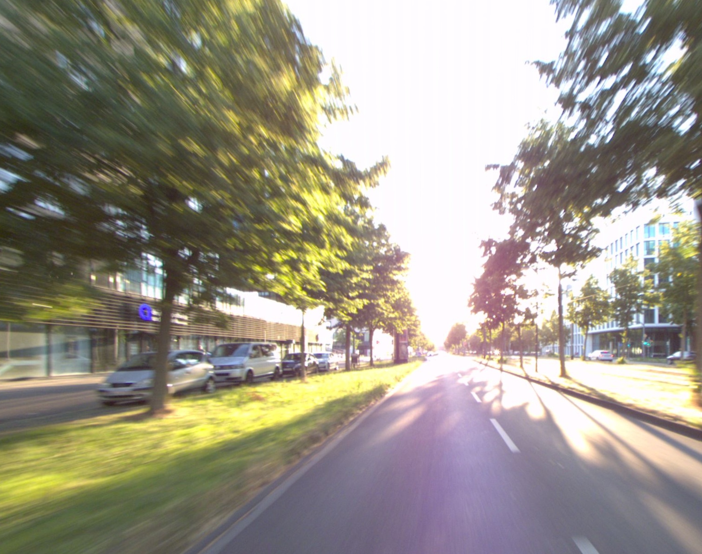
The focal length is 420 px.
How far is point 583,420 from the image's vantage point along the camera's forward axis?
26.5 ft

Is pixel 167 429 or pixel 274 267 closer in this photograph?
pixel 167 429

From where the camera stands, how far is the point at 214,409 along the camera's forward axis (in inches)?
465

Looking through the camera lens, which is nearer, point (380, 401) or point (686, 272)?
point (380, 401)

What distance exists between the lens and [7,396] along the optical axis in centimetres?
1733

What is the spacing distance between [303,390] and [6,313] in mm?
10409

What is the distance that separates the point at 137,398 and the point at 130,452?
606 centimetres

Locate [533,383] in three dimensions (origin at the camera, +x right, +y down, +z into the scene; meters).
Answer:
(7.97, 4.53, 16.76)

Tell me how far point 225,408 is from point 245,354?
9405mm

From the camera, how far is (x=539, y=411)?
9621 millimetres

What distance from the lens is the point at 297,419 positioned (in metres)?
9.27

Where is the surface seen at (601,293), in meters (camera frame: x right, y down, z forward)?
(28.57, 1.48, 43.72)

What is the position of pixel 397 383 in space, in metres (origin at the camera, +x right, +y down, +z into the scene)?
(2.18, 4.84, 18.72)

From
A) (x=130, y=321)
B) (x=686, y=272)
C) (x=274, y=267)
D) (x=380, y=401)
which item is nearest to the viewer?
(x=274, y=267)

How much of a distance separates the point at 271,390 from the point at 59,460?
7921 mm

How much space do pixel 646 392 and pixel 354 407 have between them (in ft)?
31.5

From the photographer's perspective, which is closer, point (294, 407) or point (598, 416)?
point (598, 416)

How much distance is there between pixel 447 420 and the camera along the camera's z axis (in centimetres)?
889

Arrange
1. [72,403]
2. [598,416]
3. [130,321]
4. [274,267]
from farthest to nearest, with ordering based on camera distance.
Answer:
1. [130,321]
2. [72,403]
3. [274,267]
4. [598,416]

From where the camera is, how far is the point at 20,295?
22.8ft

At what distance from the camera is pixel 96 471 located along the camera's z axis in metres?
6.23

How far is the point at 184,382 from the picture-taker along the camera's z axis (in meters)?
14.4

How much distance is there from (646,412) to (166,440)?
31.6ft
